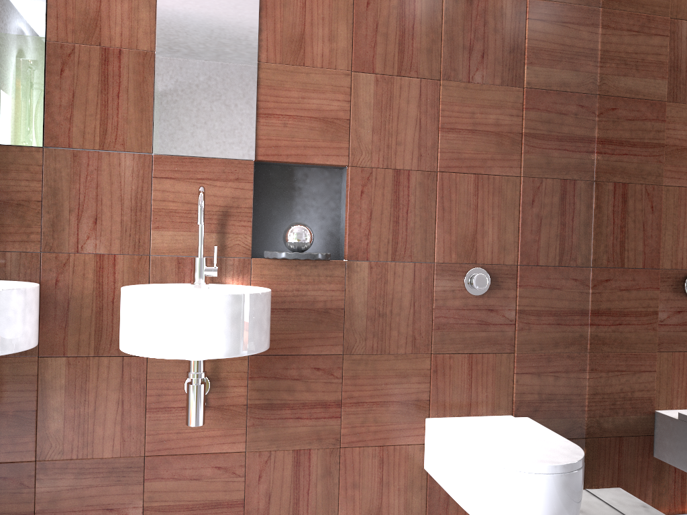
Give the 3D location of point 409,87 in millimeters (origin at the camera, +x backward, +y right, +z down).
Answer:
(-2043, 227, -584)

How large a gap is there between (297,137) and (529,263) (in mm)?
938

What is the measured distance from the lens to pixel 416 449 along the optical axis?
2.07 metres

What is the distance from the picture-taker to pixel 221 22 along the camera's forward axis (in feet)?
6.22

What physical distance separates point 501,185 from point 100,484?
1.65 m

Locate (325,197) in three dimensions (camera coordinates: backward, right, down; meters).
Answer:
(-2.10, -0.07, -0.21)

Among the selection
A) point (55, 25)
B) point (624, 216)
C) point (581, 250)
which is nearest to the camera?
point (55, 25)

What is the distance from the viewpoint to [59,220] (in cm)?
181

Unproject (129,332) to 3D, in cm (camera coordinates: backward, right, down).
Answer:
(-155, -56, 20)

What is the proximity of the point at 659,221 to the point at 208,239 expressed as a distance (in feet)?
4.69

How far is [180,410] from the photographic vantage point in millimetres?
1897

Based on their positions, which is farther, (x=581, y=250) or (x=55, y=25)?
(x=581, y=250)

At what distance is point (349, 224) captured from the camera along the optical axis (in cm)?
201

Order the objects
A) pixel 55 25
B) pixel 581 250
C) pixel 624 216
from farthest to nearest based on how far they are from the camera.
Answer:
pixel 581 250 > pixel 624 216 > pixel 55 25

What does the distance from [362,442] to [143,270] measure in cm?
93

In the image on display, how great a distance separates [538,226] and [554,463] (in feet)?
2.88

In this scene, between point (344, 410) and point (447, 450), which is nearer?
point (447, 450)

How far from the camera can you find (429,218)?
2068mm

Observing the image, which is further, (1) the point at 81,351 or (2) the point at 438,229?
(2) the point at 438,229

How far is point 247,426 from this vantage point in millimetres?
1946

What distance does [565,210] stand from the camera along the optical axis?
217 centimetres

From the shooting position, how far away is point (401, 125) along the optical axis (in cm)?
204

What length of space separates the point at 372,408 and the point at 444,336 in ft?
1.16
